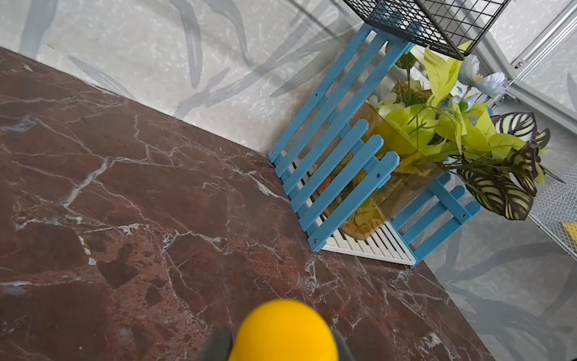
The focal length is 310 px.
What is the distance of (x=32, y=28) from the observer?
14.35 inches

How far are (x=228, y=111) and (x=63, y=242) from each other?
35.2 centimetres

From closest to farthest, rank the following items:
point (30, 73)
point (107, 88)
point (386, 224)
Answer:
point (30, 73) → point (107, 88) → point (386, 224)

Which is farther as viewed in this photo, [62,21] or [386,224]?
[386,224]

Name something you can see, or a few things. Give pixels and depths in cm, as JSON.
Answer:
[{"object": "screwdriver", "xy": [281, 352], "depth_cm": 6.9}]

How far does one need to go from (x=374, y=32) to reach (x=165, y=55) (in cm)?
32.5

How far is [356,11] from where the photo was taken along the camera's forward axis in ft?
1.45

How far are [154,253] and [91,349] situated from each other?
0.09 meters

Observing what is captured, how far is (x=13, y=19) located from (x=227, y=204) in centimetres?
33.4

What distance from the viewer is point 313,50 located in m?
0.53

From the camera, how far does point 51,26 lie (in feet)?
1.22

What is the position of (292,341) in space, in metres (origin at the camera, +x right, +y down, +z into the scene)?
(0.001, 0.034, 0.071)

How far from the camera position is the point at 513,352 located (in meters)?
0.62

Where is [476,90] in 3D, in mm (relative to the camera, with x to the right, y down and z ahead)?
(247, -111, 417)

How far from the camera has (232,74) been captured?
0.50 m

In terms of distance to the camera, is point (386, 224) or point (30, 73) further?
point (386, 224)

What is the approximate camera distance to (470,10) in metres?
0.54

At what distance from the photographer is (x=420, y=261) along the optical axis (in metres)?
0.63
